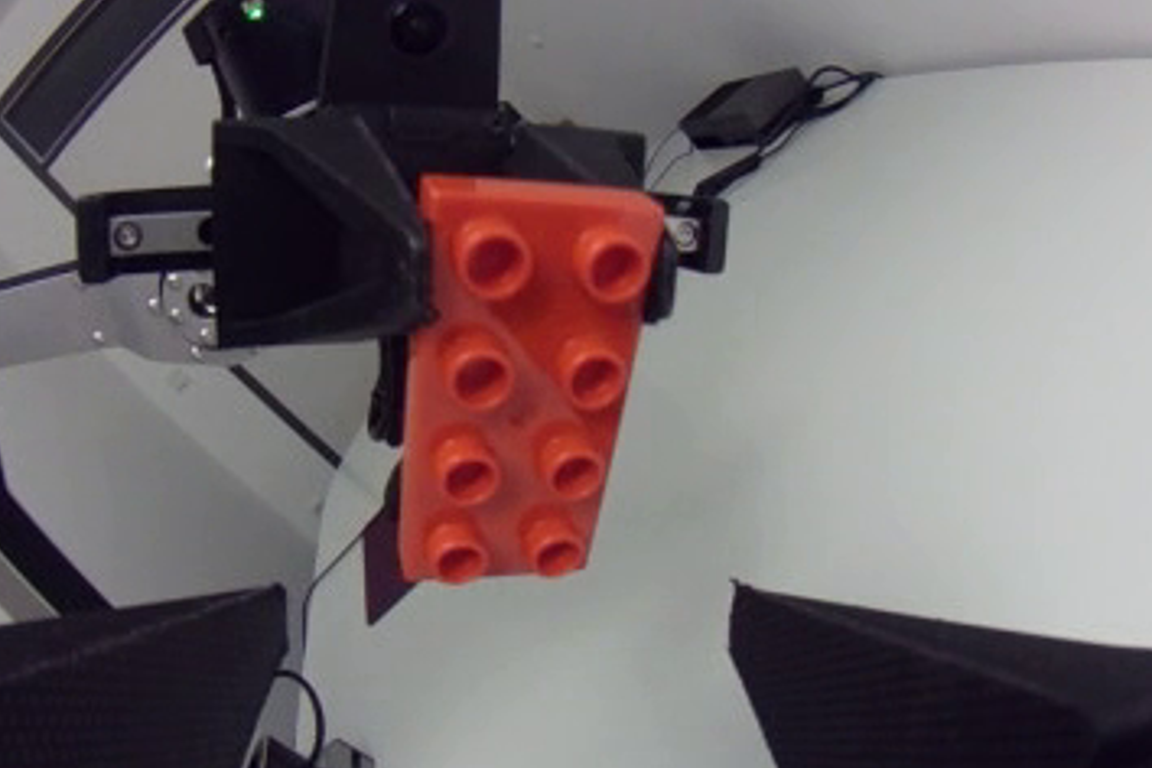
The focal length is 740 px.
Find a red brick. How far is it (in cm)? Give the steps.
Location: (532, 388)
Edges: (409, 376), (626, 393)
Apparent span = sqrt((626 - 409)^2 + (393 - 376)^2) = 218 px
True span ≈ 3.0 cm
Distance = focal length * true span / apparent span = 740 * 3.0 / 218 = 10.2 cm
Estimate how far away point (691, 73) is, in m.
1.223
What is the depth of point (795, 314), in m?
0.568
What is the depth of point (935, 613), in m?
0.292
